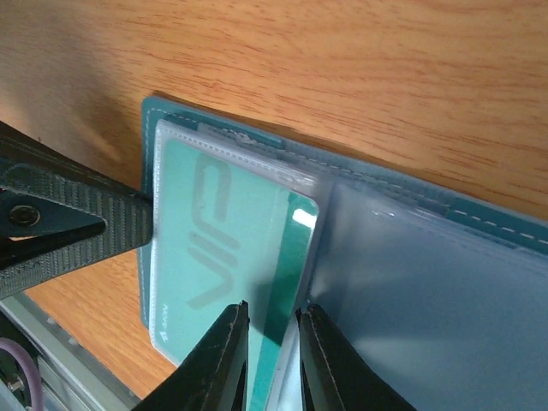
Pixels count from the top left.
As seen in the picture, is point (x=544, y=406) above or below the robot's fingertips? below
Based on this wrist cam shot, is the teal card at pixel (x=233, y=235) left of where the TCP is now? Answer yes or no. yes
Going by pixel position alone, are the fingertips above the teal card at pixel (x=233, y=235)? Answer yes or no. no
